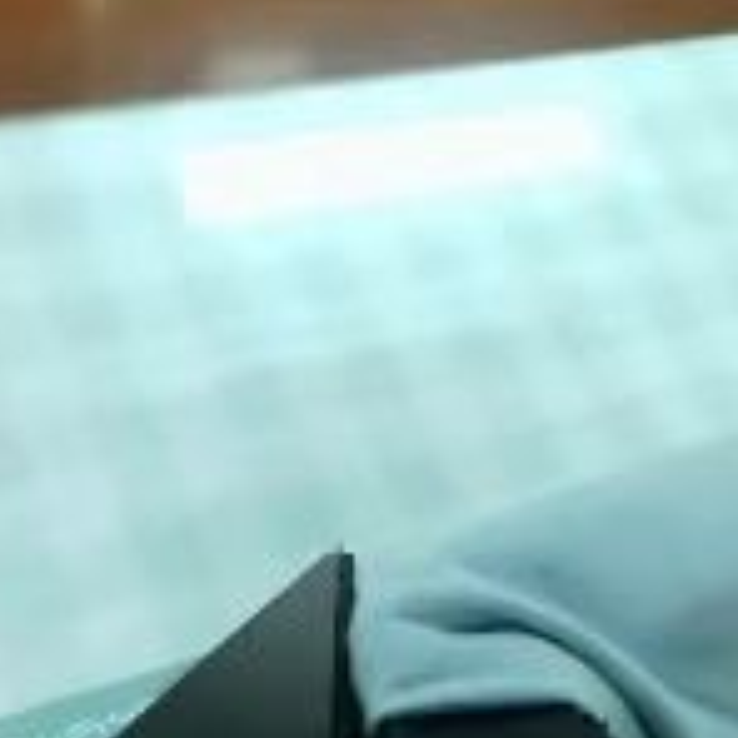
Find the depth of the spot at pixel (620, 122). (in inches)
36.5in
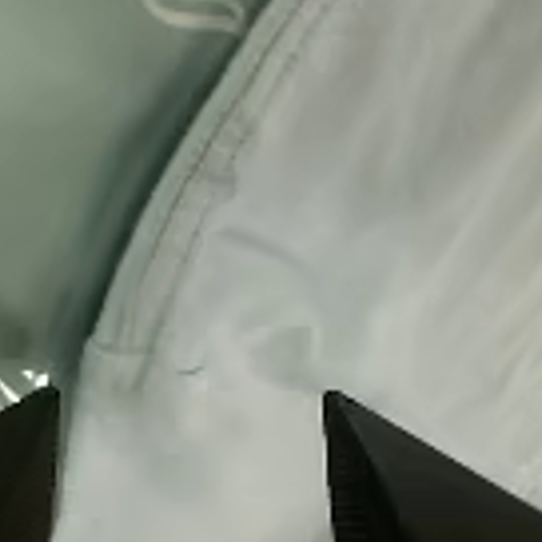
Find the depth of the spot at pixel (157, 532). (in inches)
9.8in
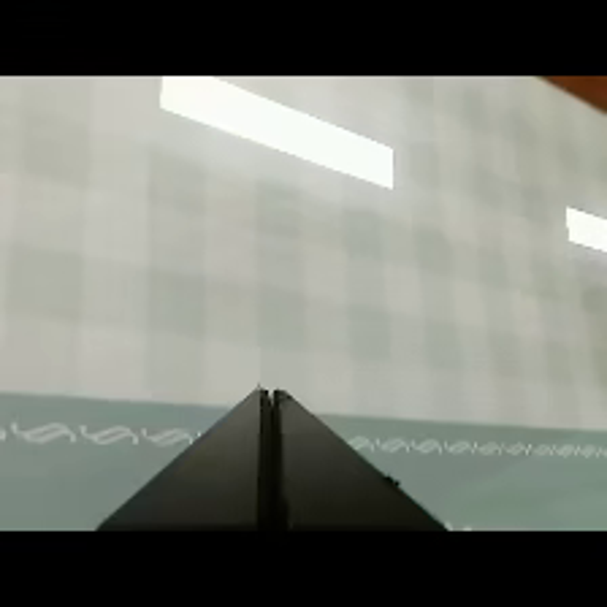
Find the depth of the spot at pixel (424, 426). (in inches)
19.1in
